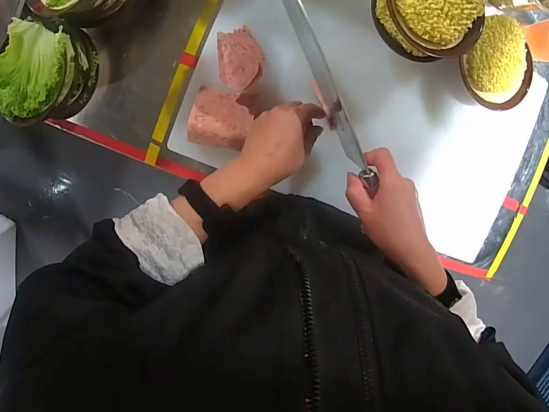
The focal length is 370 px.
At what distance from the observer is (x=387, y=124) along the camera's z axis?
50.8 centimetres

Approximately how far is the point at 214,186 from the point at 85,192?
122.2 centimetres

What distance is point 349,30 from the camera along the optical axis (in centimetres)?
46.1

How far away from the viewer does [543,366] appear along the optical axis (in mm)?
1640

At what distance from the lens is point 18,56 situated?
1.201 ft

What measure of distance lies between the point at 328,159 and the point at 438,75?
0.689 ft

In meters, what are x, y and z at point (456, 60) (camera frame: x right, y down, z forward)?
(0.273, -0.213, 0.469)

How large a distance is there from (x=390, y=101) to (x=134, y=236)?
0.387m

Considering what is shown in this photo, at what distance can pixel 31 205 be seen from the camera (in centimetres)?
127.9

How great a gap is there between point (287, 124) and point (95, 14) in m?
0.311

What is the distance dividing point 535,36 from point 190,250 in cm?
59.3

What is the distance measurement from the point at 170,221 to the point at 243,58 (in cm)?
20.5

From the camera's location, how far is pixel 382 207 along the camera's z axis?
0.360 m

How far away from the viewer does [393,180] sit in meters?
0.361

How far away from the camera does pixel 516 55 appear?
0.413 metres

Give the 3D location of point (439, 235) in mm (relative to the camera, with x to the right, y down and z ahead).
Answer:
(269, 54, 558)

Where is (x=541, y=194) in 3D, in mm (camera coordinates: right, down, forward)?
(1345, -20, 1490)

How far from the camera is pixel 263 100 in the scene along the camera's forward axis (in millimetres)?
480
